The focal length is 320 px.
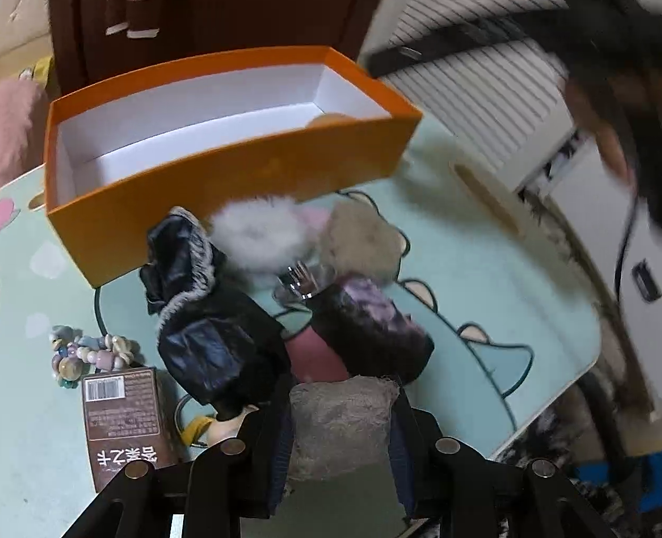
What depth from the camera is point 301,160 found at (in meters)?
0.186

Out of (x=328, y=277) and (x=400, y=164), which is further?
(x=400, y=164)

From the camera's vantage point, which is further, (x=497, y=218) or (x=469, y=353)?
(x=497, y=218)

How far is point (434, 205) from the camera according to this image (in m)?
0.264

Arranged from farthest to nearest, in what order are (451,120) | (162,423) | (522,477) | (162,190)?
(451,120), (162,190), (162,423), (522,477)

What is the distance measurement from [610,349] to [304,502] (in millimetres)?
623

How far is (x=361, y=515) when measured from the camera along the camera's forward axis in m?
0.124

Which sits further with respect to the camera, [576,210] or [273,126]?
[576,210]

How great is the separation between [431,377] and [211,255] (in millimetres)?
137

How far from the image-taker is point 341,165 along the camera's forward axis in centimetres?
21.6

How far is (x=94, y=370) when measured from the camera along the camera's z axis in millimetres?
128

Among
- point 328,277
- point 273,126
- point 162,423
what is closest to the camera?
point 162,423

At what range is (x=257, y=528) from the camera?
0.110 m

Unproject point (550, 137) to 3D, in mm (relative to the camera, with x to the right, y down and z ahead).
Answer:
(383, -245, 439)

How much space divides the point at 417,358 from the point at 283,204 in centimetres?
11.2

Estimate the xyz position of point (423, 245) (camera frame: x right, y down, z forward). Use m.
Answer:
(0.068, -0.019, 0.232)

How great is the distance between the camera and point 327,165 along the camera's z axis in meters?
0.206

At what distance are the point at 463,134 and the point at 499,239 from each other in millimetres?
463

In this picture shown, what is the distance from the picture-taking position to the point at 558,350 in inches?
8.53

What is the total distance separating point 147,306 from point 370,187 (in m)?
0.185

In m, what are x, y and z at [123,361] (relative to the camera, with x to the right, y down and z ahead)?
(-0.100, 0.042, 0.127)

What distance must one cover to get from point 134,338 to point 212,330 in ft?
0.208

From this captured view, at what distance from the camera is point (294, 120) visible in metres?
0.275
